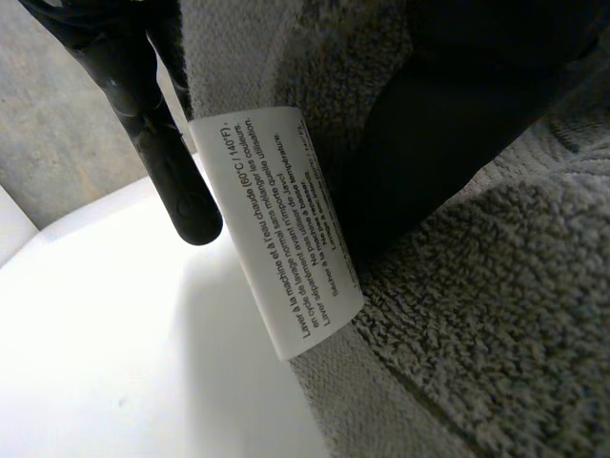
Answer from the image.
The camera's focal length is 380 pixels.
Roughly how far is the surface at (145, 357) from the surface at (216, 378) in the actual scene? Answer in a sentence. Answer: The distance of the surface at (145, 357) from the surface at (216, 378) is about 1.7 inches.
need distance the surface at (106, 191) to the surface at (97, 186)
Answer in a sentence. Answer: The distance separating the surface at (106, 191) and the surface at (97, 186) is roughly 0.5 inches.
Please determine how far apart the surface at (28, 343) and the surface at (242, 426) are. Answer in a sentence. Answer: The distance separating the surface at (28, 343) and the surface at (242, 426) is roughly 6.7 inches.
